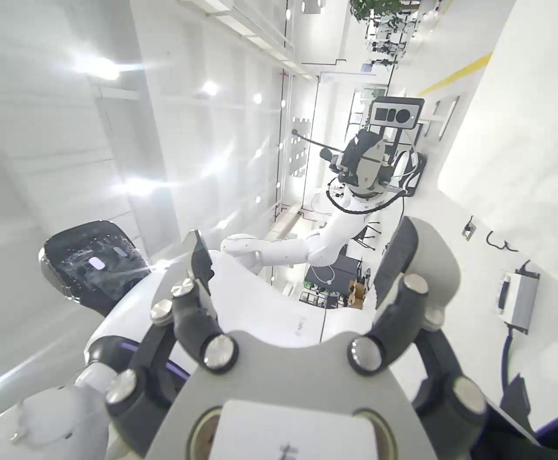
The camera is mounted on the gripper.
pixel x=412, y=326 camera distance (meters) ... 0.07
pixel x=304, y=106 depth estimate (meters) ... 8.01
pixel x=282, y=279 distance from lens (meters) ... 6.61
